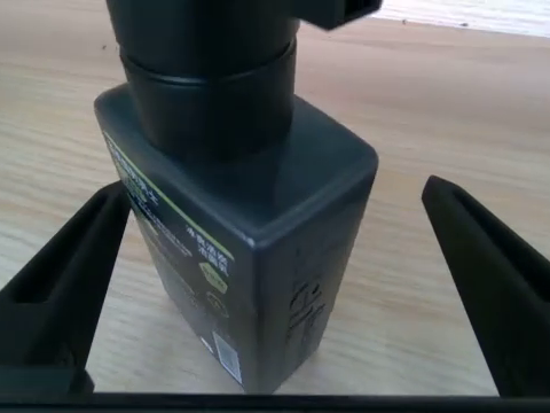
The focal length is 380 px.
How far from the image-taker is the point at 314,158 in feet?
0.250

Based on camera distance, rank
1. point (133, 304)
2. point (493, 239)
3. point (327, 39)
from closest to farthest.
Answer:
point (493, 239) → point (133, 304) → point (327, 39)

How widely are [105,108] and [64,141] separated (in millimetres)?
175

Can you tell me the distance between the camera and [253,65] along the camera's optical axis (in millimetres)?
62

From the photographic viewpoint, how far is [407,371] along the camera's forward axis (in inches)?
6.01

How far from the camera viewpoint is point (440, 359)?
6.16 inches

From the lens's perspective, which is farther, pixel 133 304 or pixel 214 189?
pixel 133 304

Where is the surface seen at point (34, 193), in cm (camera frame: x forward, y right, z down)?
(20.3, -13.6, -0.7)

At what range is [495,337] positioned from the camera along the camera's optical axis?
0.288ft

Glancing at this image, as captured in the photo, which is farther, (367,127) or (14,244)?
(367,127)

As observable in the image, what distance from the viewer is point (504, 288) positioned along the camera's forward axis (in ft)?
0.280

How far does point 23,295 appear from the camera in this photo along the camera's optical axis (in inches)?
2.90

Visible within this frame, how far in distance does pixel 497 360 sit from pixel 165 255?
3.43 inches

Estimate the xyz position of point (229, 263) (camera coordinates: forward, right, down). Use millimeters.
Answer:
(73, -9, 11)

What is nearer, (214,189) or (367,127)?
(214,189)

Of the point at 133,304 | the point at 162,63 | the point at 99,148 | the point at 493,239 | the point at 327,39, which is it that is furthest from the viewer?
the point at 327,39

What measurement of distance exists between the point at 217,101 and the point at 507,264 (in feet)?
0.243

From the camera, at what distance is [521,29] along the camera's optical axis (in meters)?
0.314

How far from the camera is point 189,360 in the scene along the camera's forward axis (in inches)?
5.90

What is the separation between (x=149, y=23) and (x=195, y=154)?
0.025 metres

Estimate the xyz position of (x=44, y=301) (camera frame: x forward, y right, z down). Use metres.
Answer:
(0.076, -0.049, 0.020)

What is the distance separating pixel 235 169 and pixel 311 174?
0.049 ft
